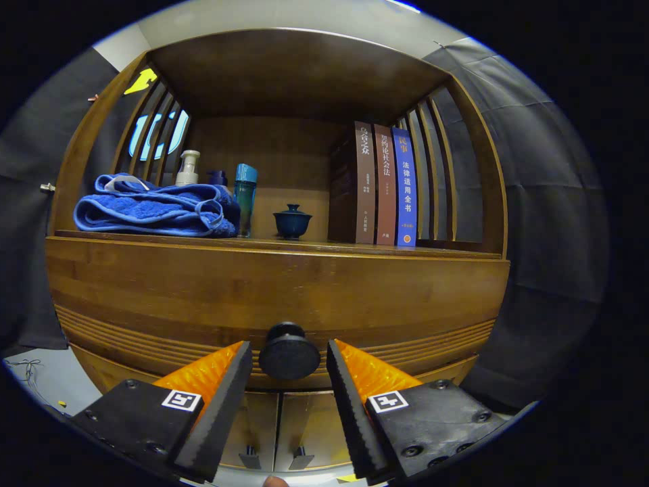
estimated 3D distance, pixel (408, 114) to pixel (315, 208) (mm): 360
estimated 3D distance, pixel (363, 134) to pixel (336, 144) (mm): 115
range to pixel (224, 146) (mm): 462
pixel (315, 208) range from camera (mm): 520
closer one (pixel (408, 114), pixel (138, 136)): pixel (138, 136)
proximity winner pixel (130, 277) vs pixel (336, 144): pixel (130, 277)
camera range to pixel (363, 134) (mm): 369
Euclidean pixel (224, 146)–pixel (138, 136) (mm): 241
